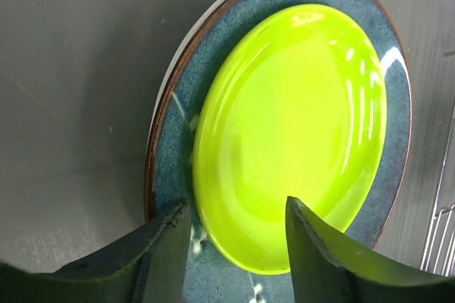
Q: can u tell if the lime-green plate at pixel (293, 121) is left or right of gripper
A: Right.
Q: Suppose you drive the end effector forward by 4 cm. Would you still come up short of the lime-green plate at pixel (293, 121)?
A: Yes.
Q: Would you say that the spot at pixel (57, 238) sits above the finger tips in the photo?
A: No.
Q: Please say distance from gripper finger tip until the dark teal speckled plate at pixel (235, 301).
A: 7.0 cm.
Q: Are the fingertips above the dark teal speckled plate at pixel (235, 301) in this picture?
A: Yes.
